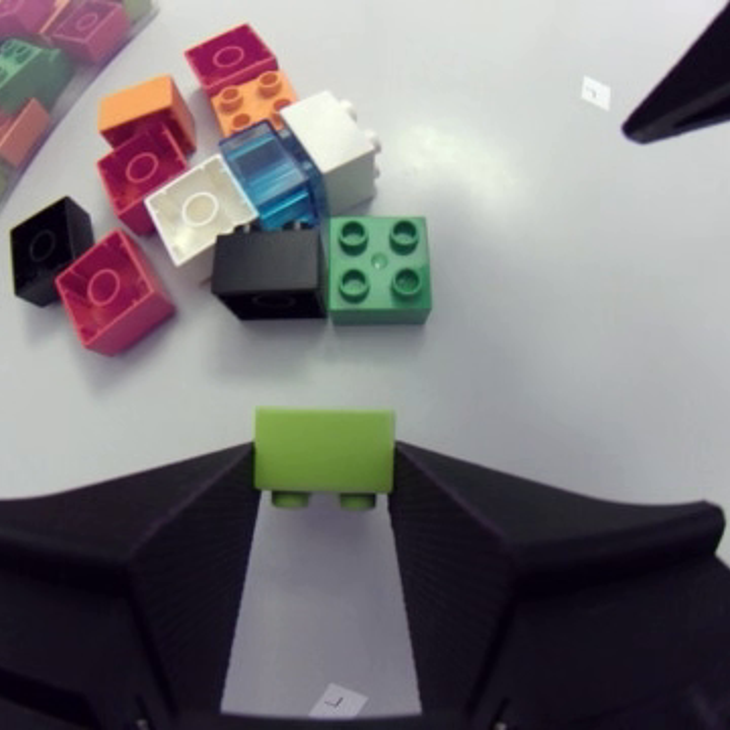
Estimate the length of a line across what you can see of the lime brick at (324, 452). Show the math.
Real span ≈ 1.9 cm
Edge pixels: (324, 410), (324, 491)
Span in the image = 491 − 410 = 81 px
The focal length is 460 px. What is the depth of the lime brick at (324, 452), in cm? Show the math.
Distance = focal length × real span ÷ span in the image = 460 × 1.9 ÷ 81 = 10.8 cm
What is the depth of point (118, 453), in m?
0.153
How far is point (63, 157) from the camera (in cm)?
18.9
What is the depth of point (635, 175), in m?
0.160
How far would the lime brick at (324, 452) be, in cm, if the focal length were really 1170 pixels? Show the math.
Distance = focal length × real span ÷ span in the image = 1170 × 1.9 ÷ 81 = 27.4 cm
